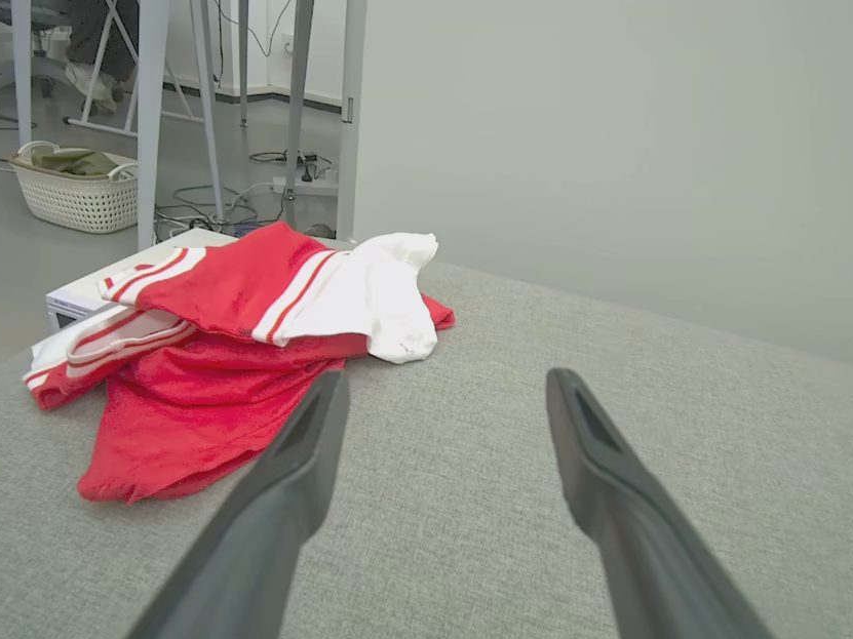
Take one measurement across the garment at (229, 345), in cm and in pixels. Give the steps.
True size ≈ 23.5 cm
Edges: (107, 406), (435, 245)
Size in the image = sqrt((435 - 107)^2 + (406 - 245)^2) = 365 px
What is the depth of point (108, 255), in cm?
117.0
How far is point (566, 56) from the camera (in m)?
0.597
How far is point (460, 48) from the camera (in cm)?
63.2
